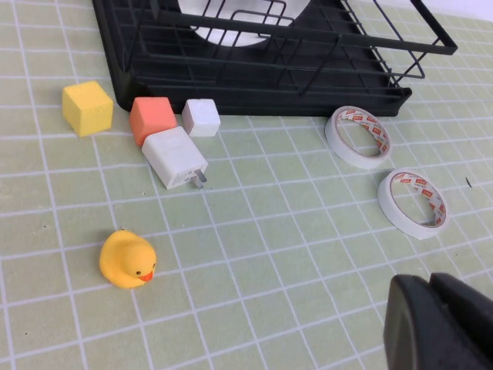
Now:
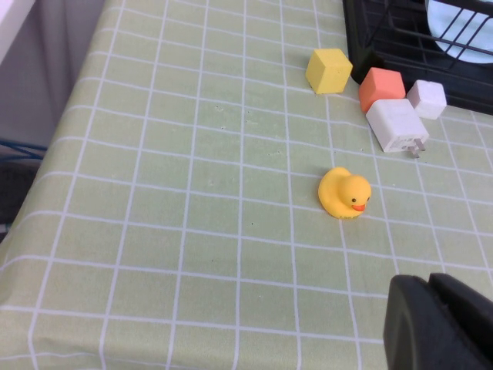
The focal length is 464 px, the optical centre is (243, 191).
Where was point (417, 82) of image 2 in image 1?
[188, 101]
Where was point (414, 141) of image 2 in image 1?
[195, 172]
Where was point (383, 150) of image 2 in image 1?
[166, 188]
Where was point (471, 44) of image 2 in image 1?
[236, 45]
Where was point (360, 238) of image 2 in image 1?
[157, 302]
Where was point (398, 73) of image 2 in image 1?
[166, 99]
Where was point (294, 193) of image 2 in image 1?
[73, 273]
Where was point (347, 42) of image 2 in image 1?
[107, 60]
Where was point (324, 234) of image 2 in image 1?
[116, 314]
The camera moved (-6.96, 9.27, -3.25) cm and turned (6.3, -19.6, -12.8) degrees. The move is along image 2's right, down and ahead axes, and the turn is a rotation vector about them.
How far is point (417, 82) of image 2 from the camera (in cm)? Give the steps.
In image 1: (188, 101)
Lens distortion: small
Corrected for the turn = (188, 101) rotated by (-6.3, 19.6, 12.8) degrees = (363, 160)
Parallax in y = 160 - 82 = 78 px
Pixels from centre = 160 - 191 = -31 px
Depth = (focal length · move down - pixels from centre · move ahead) / parallax = (464 · 9.27 - (-31) · (-3.25)) / 78 = (4301.28 - 100.75) / 78 = 4200.53 / 78 = 53.9 cm
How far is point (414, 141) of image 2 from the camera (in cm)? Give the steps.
In image 1: (195, 172)
Lens distortion: small
Corrected for the turn = (195, 172) rotated by (-6.3, 19.6, 12.8) degrees = (355, 231)
Parallax in y = 231 - 141 = 90 px
Pixels from centre = 231 - 191 = 40 px
Depth = (focal length · move down - pixels from centre · move ahead) / parallax = (464 · 9.27 - 40 · (-3.25)) / 90 = (4301.28 - (-130)) / 90 = 4431.28 / 90 = 49.2 cm
